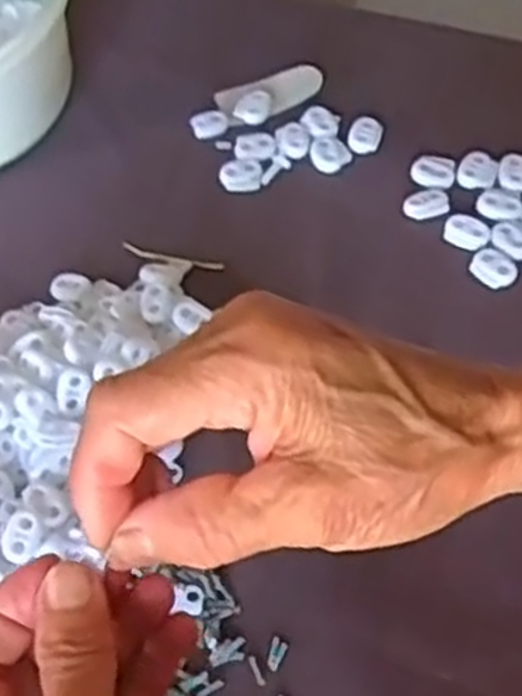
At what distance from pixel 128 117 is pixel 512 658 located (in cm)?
34.8

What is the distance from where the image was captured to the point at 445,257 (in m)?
0.498

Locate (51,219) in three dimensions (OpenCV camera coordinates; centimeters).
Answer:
(-11.1, -6.8, 52.0)

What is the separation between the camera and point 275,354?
0.755 ft

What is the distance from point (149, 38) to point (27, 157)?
0.108 meters

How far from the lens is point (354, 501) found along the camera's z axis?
23.5cm

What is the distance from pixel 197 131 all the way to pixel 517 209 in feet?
0.570

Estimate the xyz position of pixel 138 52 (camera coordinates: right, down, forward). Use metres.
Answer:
(-0.072, -0.170, 0.581)

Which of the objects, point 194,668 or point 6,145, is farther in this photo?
point 6,145

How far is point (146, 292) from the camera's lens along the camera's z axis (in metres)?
0.468

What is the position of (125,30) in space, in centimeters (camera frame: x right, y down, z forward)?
(-8.0, -18.6, 58.8)

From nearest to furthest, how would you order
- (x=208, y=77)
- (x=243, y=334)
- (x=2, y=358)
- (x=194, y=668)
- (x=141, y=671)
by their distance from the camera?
(x=243, y=334) < (x=141, y=671) < (x=194, y=668) < (x=2, y=358) < (x=208, y=77)

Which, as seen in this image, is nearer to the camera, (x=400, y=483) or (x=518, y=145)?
(x=400, y=483)

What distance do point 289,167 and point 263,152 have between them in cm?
1.6

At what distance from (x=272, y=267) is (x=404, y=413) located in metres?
0.266

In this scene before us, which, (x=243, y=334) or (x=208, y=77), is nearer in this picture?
(x=243, y=334)

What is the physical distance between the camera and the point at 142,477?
253 mm

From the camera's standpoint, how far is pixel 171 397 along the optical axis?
231 millimetres

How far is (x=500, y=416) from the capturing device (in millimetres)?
255

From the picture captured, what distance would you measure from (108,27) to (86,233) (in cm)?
14.8

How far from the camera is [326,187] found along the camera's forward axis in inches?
20.46

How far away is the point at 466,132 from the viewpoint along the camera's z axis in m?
0.530

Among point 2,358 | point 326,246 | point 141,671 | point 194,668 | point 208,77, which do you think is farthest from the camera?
point 208,77
